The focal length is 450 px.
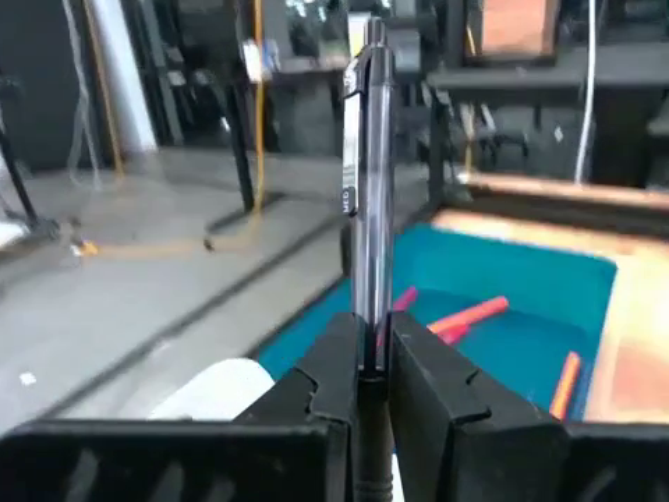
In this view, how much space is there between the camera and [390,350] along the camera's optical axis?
3.54 inches

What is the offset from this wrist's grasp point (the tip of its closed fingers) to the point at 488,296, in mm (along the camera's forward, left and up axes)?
(332, -141, -24)

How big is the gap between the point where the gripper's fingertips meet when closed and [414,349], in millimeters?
27

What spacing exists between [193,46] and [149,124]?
2.50 metres

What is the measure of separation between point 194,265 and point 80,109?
8.420 ft

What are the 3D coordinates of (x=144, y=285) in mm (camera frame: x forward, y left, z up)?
(2279, 968, -174)

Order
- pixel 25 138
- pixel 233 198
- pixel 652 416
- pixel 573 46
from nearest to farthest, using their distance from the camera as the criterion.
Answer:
pixel 652 416 → pixel 573 46 → pixel 233 198 → pixel 25 138

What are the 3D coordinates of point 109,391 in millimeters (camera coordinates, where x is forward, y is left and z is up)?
(1602, 811, -504)

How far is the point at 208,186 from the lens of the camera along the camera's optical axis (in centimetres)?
365.7

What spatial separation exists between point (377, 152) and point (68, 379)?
1933 millimetres

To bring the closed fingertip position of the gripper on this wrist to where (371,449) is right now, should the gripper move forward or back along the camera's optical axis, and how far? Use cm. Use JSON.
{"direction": "back", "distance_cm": 2.0}

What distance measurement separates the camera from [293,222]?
2.86 metres

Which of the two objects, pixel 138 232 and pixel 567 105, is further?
pixel 138 232

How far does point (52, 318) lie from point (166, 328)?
0.60 meters

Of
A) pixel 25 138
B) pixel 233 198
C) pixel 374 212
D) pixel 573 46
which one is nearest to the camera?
pixel 374 212

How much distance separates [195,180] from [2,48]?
6.049ft

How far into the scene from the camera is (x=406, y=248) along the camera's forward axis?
44.6 centimetres

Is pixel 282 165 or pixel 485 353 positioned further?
pixel 282 165

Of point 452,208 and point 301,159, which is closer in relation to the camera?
point 452,208

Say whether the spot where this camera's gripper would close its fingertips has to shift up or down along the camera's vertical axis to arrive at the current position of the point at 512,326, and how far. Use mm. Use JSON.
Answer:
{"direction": "down", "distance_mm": 48}

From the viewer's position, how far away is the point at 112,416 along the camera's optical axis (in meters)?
1.50

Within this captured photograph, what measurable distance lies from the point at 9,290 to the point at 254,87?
5.498 feet

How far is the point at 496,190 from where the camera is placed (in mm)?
685

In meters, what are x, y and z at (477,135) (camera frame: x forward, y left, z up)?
(2.728, -0.860, 0.693)

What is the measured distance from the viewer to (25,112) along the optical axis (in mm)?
3833

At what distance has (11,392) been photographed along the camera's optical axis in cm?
163.0

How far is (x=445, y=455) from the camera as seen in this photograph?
0.200 ft
